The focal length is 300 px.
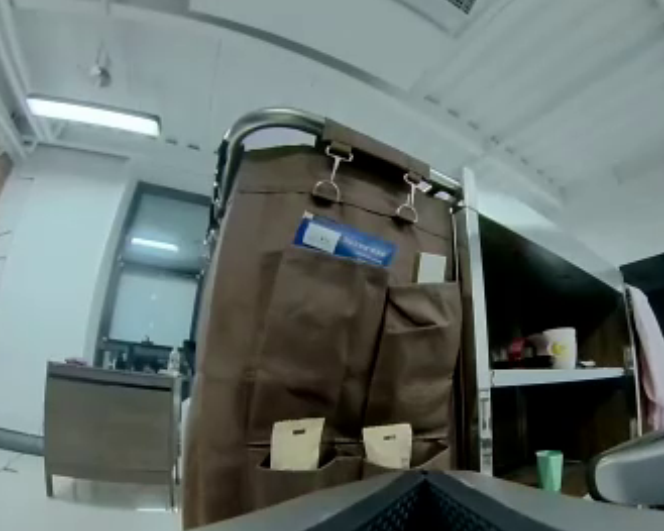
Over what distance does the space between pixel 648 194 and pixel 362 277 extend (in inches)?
155.01

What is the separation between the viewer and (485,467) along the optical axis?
278 mm

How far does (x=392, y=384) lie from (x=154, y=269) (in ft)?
10.53

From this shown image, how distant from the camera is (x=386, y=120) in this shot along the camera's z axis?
2.49 metres

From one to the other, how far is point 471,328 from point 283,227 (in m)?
0.25

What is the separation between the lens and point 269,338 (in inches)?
10.85

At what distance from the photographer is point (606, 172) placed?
8.034 feet

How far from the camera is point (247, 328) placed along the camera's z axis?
0.29 meters

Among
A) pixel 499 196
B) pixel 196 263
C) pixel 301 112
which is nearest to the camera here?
pixel 301 112

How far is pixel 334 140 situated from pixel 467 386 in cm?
33.4

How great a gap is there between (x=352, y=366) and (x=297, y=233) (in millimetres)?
143

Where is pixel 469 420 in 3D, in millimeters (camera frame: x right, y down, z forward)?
(157, 187, 307)

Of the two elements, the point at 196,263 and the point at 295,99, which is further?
the point at 196,263

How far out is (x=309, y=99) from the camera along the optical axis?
2.44 m

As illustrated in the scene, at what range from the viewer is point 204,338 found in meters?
0.29

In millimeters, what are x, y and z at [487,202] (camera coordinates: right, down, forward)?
(234, -106, 433)

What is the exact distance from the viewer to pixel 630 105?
1702 millimetres

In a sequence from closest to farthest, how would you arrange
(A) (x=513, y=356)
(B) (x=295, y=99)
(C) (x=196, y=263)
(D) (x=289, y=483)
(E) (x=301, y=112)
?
(D) (x=289, y=483)
(E) (x=301, y=112)
(A) (x=513, y=356)
(B) (x=295, y=99)
(C) (x=196, y=263)

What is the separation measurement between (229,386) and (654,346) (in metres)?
0.93

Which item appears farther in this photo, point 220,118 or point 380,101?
point 220,118

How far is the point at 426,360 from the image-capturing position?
0.961 feet

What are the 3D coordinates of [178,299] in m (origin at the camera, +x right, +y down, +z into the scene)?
(-1.451, 0.283, 2.910)
